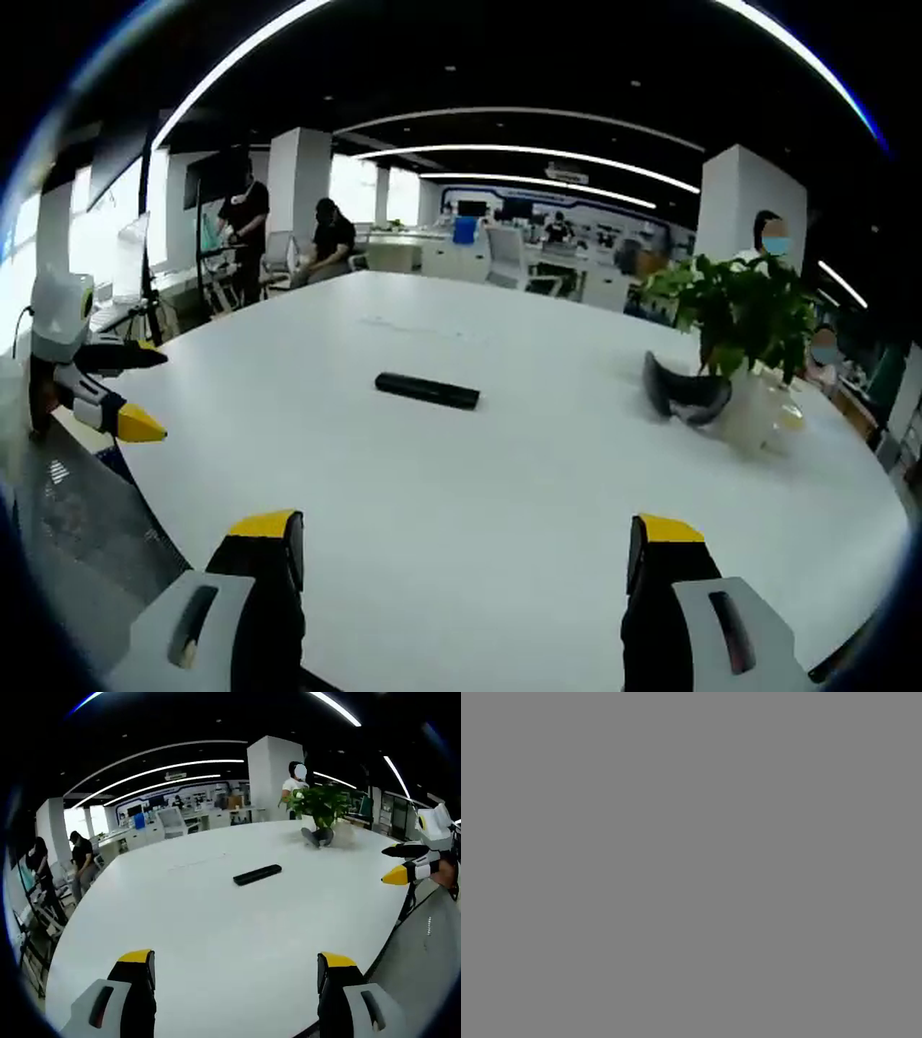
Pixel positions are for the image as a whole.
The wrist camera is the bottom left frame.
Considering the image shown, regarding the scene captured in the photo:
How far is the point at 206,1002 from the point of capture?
152 millimetres

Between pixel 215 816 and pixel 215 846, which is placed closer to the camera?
pixel 215 846

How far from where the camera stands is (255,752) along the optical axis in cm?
244.2

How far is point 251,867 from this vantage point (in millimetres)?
494

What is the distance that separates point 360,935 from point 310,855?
401 mm

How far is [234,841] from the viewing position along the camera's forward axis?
773 millimetres

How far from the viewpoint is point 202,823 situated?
2.510 metres

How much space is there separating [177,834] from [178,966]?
199.7 centimetres

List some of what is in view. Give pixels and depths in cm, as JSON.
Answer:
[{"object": "black remote control", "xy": [257, 874], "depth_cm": 43.0}, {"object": "big white table", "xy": [216, 937], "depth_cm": 26.0}, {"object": "leafy potted plant", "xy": [320, 807], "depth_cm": 59.0}]

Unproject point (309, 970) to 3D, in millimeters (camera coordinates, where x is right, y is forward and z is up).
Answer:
(107, 180, -140)

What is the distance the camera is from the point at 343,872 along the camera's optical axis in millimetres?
412

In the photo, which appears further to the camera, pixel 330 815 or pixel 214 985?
pixel 330 815

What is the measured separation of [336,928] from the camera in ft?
0.786

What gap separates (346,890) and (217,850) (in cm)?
53.4

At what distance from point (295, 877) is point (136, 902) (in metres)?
0.466

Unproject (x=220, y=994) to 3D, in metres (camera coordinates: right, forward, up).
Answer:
(-0.024, 0.163, -0.162)

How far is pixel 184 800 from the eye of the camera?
4.473 metres

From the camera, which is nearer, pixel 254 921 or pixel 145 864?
pixel 254 921
